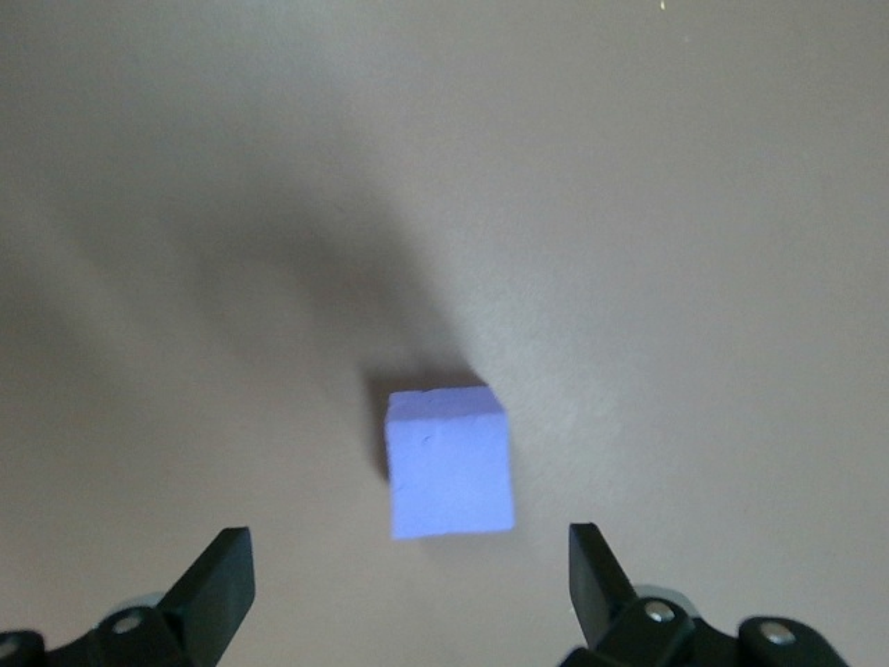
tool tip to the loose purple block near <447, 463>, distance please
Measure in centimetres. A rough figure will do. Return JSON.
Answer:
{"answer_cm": 9}
